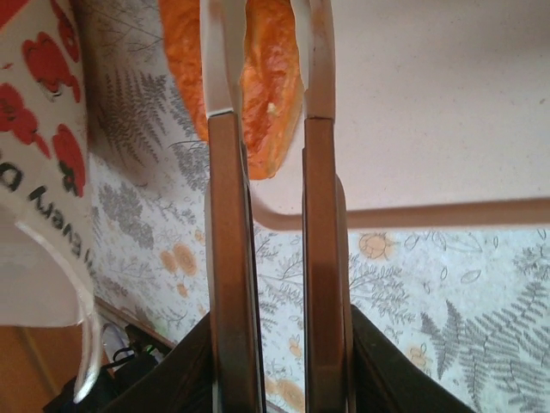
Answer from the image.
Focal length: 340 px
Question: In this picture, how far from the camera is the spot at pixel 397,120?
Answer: 16.9 cm

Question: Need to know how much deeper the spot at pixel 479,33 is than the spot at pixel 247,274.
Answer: 5.7 cm

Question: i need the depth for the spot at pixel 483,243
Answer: 16.6 cm

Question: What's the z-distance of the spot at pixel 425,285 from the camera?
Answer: 19.5 cm

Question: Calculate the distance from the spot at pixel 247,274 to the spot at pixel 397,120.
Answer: 12.9 cm

